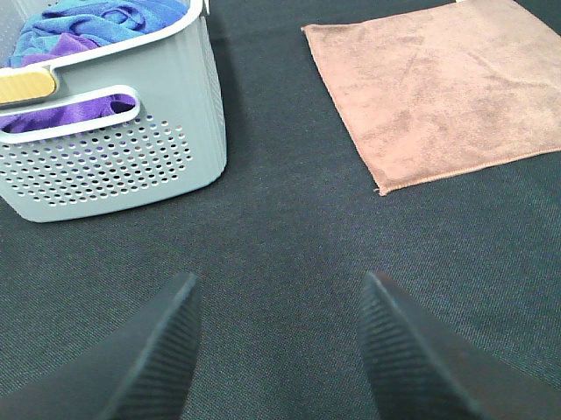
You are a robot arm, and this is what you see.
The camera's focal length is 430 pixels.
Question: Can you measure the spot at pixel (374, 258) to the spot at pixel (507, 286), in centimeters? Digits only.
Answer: 11

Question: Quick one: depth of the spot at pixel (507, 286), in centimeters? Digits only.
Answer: 38

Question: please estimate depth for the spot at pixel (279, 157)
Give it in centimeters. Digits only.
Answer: 50

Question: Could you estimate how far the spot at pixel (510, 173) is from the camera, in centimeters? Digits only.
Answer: 46

